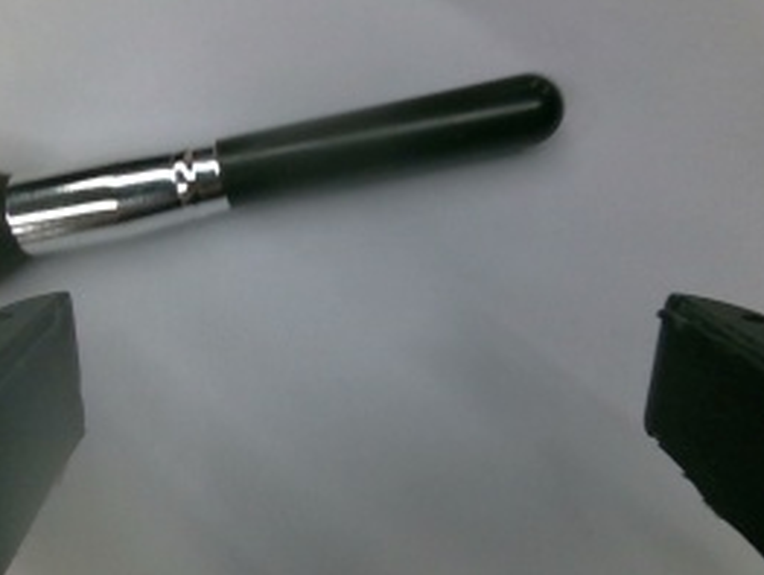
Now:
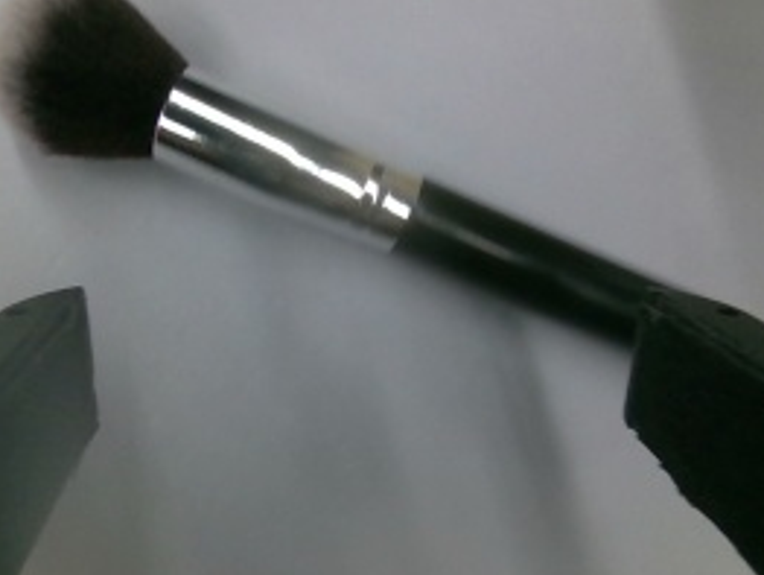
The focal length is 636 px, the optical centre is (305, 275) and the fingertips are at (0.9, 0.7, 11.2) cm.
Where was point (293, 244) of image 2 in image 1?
[172, 258]
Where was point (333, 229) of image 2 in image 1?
[181, 218]
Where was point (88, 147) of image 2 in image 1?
out of view
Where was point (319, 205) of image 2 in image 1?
[159, 208]
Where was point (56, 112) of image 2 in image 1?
out of view
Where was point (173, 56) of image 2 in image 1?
out of view
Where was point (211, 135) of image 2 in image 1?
[49, 208]
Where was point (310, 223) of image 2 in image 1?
[164, 226]
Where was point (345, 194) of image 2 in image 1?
[163, 182]
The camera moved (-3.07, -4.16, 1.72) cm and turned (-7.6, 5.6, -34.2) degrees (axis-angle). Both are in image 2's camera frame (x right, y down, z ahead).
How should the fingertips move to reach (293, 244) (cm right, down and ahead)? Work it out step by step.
Match in image 1: (172, 258)
Lens distortion: small
With the camera's turn undone = (172, 258) rotated by (7.6, -5.6, 34.2) degrees = (165, 82)
Parallax in y = 82 - 244 = -162 px
Pixels from centre = 82 - 275 = -193 px
Depth = (focal length * move down - pixels from centre * move ahead) / parallax = (636 * (-4.16) - (-193) * 1.72) / (-162) = (-2645.76 - (-331.96)) / (-162) = -2313.8 / (-162) = 14.3 cm
Right of the camera = (x - centre x) * depth / focal length = (293 - 305) * 14.3 / 636 = -0.3 cm
Down from the camera = (y - centre y) * depth / focal length = (244 - 275) * 14.3 / 636 = -0.7 cm
Offset = (right, down, depth) - fingertips = (-0.3, -0.7, 14.3) - (0.9, 0.7, 11.2) = (-1.2, -1.4, 3.1) cm
If I closed now, would that point be between the fingertips? no
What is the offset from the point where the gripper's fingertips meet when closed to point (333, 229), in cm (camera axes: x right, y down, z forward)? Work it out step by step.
Match in image 1: (181, 218)
Lens distortion: small
With the camera's turn undone = (181, 218) rotated by (7.6, -5.6, 34.2) degrees = (196, 52)
Parallax in y = 52 - 229 = -177 px
Pixels from centre = 52 - 275 = -223 px
Depth = (focal length * move down - pixels from centre * move ahead) / parallax = (636 * (-4.16) - (-223) * 1.72) / (-177) = (-2645.76 - (-383.56)) / (-177) = -2262.2 / (-177) = 12.8 cm
Right of the camera = (x - centre x) * depth / focal length = (333 - 305) * 12.8 / 636 = 0.6 cm
Down from the camera = (y - centre y) * depth / focal length = (229 - 275) * 12.8 / 636 = -0.9 cm
Offset = (right, down, depth) - fingertips = (0.6, -0.9, 12.8) - (0.9, 0.7, 11.2) = (-0.3, -1.6, 1.6) cm
If I closed now, would that point be between the fingertips? no
